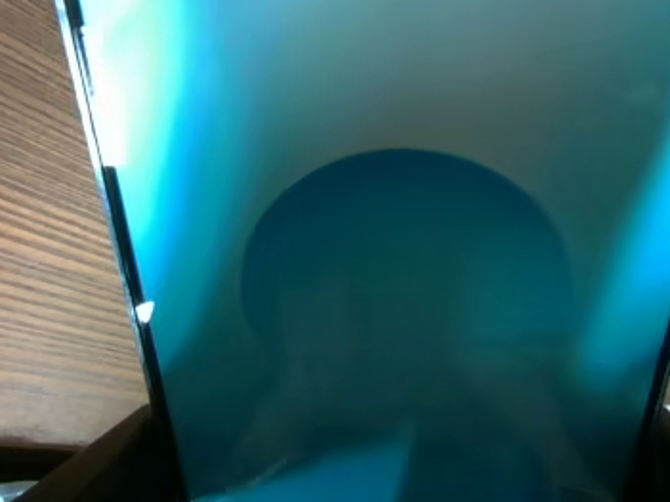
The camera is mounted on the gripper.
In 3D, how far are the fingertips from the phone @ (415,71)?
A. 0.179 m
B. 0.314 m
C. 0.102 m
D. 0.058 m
D
